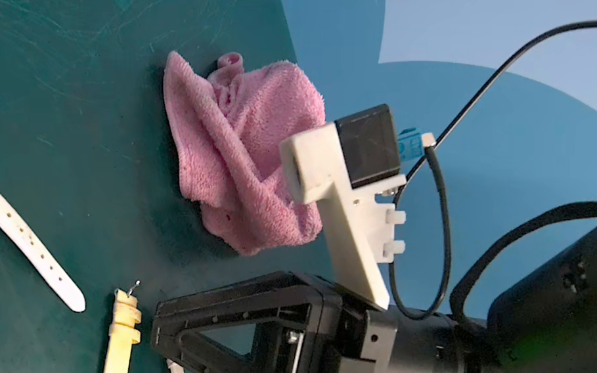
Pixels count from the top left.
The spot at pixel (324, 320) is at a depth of 21 centimetres.
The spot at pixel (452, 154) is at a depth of 63 centimetres.
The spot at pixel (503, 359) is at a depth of 23 centimetres.
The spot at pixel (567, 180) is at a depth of 61 centimetres.
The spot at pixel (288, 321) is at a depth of 21 centimetres.
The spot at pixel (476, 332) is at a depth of 25 centimetres.
